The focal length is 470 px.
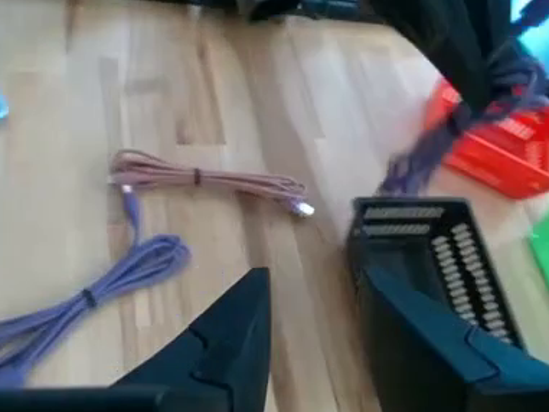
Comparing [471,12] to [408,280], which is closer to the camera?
[471,12]

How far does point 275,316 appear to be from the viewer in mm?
358

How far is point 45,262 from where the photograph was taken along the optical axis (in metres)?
0.327

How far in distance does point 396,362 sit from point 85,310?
0.921 ft

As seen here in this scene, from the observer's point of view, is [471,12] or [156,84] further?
[156,84]

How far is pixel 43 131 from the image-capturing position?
1.234 ft

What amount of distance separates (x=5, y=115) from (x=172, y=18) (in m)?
0.200

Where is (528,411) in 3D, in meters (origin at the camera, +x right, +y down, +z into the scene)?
(0.025, 0.020, 0.046)

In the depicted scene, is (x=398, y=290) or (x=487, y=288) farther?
(x=487, y=288)

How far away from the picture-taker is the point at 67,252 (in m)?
0.335

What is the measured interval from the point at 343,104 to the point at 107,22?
25.0 cm

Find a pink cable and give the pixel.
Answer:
(211, 183)

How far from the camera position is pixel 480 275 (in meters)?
0.389

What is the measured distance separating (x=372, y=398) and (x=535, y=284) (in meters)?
0.216

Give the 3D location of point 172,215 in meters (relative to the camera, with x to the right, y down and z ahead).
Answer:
(-0.082, 0.007, 0.373)

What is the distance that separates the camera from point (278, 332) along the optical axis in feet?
1.157

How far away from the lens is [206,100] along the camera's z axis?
1.450 feet

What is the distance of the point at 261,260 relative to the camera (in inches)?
14.87
